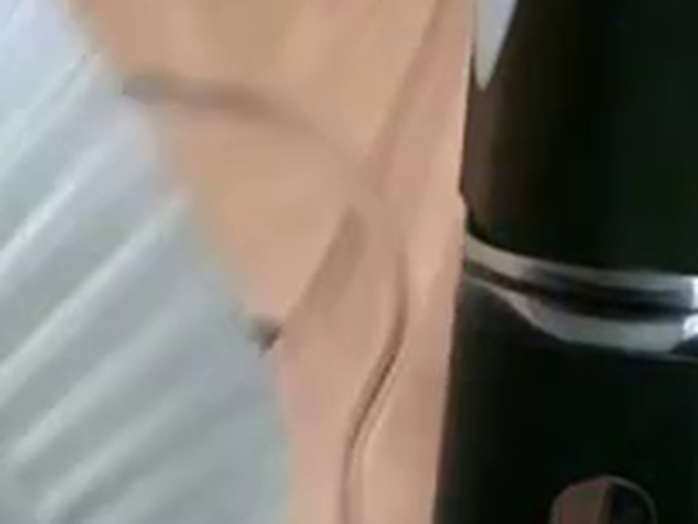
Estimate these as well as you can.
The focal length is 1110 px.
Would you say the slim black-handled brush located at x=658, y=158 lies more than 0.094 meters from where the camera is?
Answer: No.
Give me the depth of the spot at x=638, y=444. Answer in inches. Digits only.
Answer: 3.0
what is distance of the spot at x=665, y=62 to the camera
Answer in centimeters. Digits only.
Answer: 7.2
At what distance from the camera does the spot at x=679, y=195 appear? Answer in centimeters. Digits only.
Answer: 7.3
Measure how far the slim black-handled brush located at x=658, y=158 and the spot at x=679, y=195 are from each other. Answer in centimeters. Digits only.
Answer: 0.3
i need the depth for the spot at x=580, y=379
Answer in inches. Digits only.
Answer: 3.0
